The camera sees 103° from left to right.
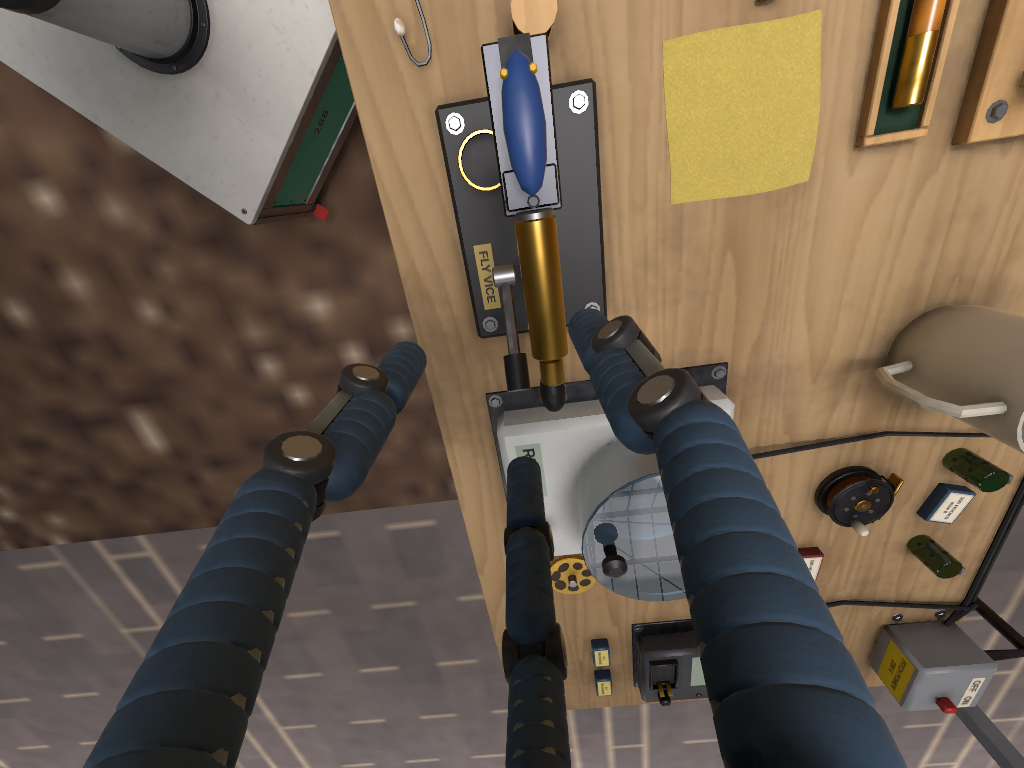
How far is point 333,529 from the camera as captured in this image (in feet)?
5.371

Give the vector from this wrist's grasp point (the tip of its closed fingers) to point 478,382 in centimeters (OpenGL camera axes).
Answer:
(-3.4, 0.9, -28.0)

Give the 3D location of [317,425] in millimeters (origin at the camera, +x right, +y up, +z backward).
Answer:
(-51, -11, -108)

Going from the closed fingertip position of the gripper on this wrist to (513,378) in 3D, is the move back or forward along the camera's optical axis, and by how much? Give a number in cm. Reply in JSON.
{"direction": "forward", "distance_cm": 7.2}

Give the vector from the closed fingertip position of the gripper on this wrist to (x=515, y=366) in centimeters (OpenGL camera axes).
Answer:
(0.4, 1.7, -7.2)

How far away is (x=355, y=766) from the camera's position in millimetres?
2453

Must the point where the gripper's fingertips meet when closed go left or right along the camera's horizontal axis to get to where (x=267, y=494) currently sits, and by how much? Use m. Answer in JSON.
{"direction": "left", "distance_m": 0.046}

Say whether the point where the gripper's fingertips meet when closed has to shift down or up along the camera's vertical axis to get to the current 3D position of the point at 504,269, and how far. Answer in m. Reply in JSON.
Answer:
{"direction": "up", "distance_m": 0.075}

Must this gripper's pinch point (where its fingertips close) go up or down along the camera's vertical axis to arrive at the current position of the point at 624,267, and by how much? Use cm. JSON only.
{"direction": "up", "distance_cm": 11.9}

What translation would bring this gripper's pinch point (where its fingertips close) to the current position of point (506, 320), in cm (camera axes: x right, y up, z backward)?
(-0.1, 4.5, -7.8)

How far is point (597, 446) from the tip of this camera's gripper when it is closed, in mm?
277

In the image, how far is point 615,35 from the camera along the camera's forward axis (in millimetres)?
318

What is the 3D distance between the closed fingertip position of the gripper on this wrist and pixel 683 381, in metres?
0.092

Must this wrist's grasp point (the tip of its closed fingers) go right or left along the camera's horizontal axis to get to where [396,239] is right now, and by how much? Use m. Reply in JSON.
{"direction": "left", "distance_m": 0.105}

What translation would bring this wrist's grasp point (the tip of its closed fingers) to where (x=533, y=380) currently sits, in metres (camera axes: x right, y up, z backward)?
(0.026, 0.011, -0.279)

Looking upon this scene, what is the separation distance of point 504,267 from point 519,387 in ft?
0.237

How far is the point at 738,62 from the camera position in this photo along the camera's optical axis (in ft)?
1.064

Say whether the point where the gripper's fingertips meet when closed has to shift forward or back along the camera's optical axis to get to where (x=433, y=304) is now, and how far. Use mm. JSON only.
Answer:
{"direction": "forward", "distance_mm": 243}
